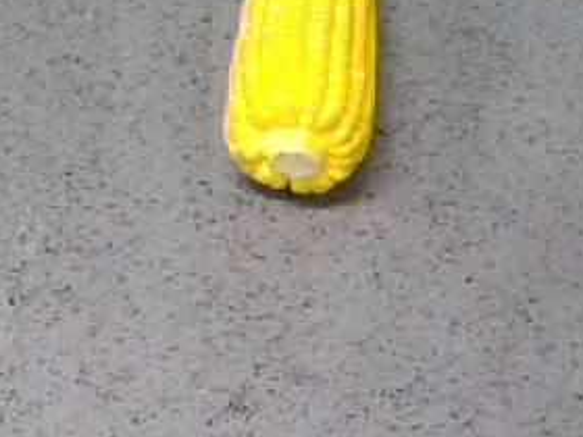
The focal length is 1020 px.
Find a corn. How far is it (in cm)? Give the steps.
Position in the image: (300, 119)
Opposite edges: (240, 23), (375, 33)
Apparent size = sqrt((375 - 240)**2 + (33 - 23)**2) = 135 px
True size ~ 4.8 cm
Depth = focal length * true size / apparent size = 1020 * 4.8 / 135 = 36.3 cm
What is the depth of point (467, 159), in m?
0.378
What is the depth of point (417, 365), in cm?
32.2
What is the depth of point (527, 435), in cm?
30.7
